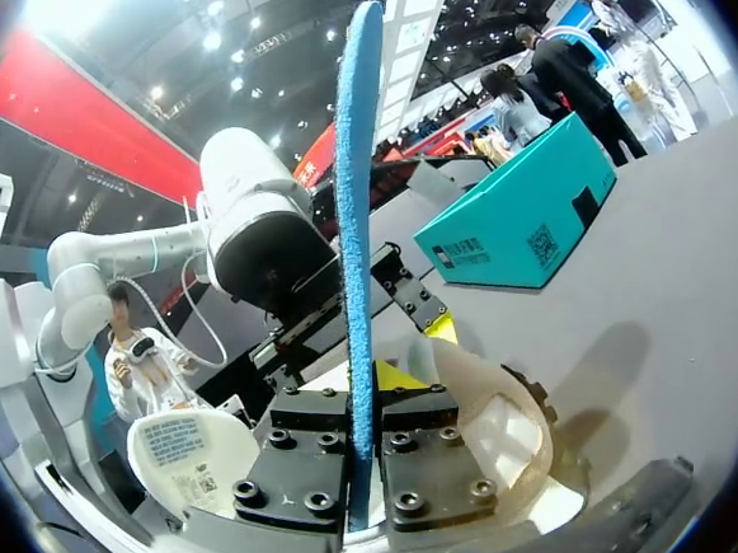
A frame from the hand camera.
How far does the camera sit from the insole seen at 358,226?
The insole seen at 358,226 sits about 3.0 in away.
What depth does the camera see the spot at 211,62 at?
Depth: 130.2 in.
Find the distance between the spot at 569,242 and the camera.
11.3 in or so.
